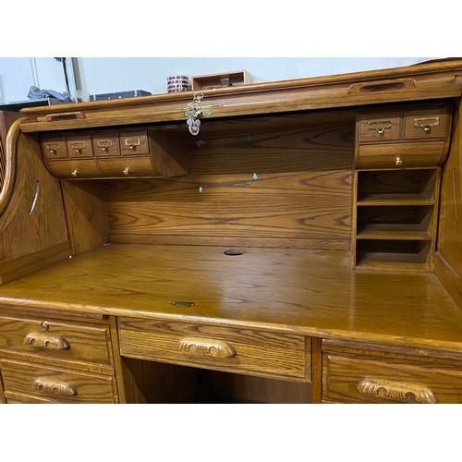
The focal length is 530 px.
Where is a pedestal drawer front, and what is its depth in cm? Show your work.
Pixel: (216, 347)
Opposite edges: (120, 336), (309, 358)
Size in pixels = √((309 − 120)² + (358 − 336)²) = 190 px
True size ≈ 58.9 cm
Depth = focal length × true size ÷ size in pixels = 530 × 58.9 ÷ 190 = 164.3 cm
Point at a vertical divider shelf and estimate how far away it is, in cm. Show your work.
Pixel: (395, 219)
Opposite edges: (388, 270), (402, 170)
Size in pixels = √((402 − 388)² + (270 − 170)²) = 101 px
True size ≈ 37.5 cm
Depth = focal length × true size ÷ size in pixels = 530 × 37.5 ÷ 101 = 196.8 cm
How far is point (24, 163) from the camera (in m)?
1.99
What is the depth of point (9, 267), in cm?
193.6
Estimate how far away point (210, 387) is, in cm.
251.9
